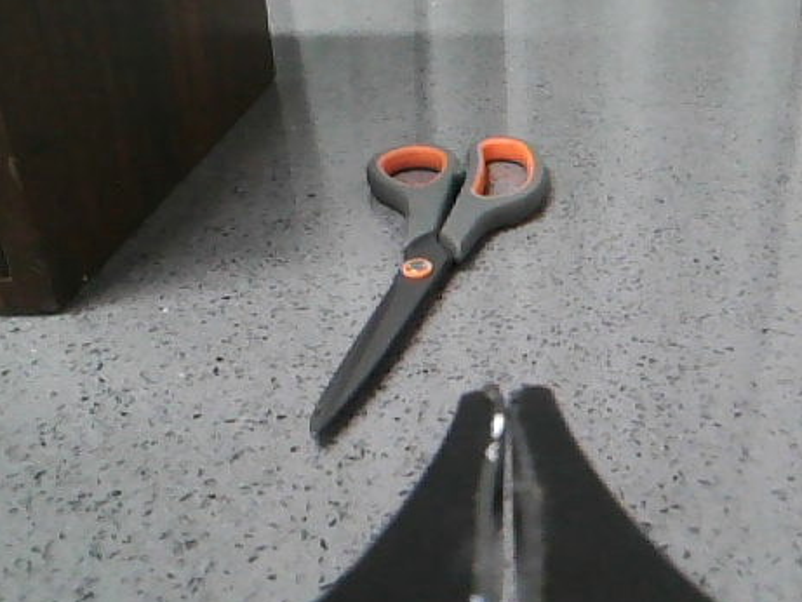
Advance the TCP 0.1 m along its approach direction: would it remain short of the scissors seen at (451, 211)? (Y/N)
Answer: Y
does the gripper's pointing line pass within 0.02 m of the scissors seen at (451, 211)
(Y/N)
Answer: N
